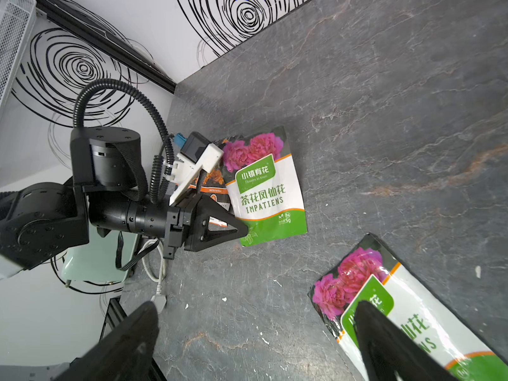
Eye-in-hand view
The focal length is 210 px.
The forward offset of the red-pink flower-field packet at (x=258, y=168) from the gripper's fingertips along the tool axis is 0.286 meters.
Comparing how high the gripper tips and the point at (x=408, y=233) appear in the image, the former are lower.
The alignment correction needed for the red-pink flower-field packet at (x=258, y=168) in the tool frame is 0.001 meters to the left and 0.048 meters down.
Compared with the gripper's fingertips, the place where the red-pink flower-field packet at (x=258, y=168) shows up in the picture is higher.
